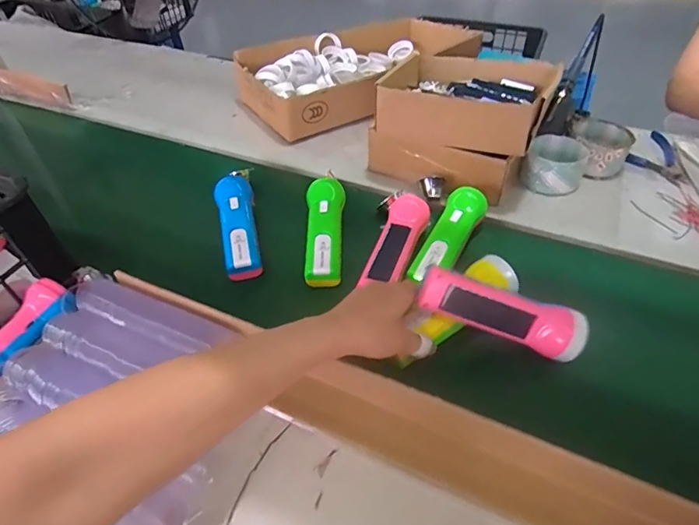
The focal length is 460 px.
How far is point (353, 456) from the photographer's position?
40.1 cm

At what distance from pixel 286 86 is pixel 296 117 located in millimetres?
74

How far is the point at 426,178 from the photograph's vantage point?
2.077 ft

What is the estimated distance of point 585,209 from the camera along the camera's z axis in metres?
0.622

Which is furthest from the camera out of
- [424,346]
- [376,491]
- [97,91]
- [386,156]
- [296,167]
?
[97,91]

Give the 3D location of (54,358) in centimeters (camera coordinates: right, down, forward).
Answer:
(-28.4, 9.3, 44.2)

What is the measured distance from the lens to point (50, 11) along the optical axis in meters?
1.804

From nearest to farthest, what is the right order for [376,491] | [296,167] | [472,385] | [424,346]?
[376,491] → [424,346] → [472,385] → [296,167]

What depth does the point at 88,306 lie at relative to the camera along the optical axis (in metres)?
0.489

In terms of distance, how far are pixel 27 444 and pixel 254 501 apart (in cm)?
19.6

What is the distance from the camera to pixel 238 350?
13.02 inches

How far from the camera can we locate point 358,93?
0.762 metres

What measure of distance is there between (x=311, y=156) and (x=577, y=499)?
1.918 ft

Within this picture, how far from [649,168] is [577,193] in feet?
0.422

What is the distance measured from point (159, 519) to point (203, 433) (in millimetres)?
133

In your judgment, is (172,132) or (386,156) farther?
(172,132)

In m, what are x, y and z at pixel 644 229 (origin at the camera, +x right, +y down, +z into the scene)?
(0.377, -0.042, 0.584)

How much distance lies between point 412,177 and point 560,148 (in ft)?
0.722

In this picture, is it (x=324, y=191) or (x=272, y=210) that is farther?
(x=272, y=210)

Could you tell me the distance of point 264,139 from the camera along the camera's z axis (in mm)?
791

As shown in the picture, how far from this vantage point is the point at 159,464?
0.276 metres

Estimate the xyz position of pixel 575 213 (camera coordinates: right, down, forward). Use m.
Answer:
(0.304, -0.065, 0.616)

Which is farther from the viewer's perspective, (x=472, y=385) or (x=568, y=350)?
(x=472, y=385)
